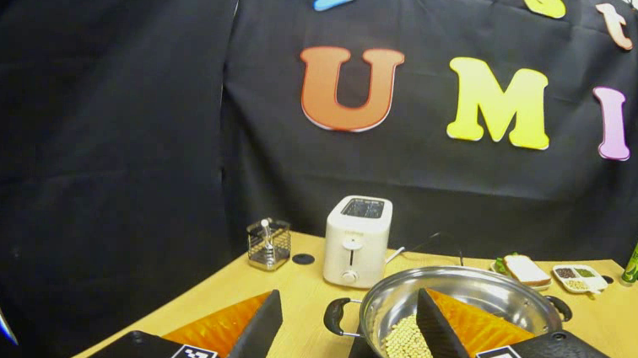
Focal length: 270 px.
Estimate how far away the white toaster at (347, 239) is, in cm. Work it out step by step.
Actual size: about 11.3 cm
Edges: (326, 237), (386, 245)
Size in pixels = sqrt((386 - 326)^2 + (245 - 237)^2) = 61 px
Distance = focal length * actual size / size in pixels = 270 * 11.3 / 61 = 50.0 cm
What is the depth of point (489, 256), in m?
0.757
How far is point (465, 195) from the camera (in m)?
0.746
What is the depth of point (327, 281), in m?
0.517
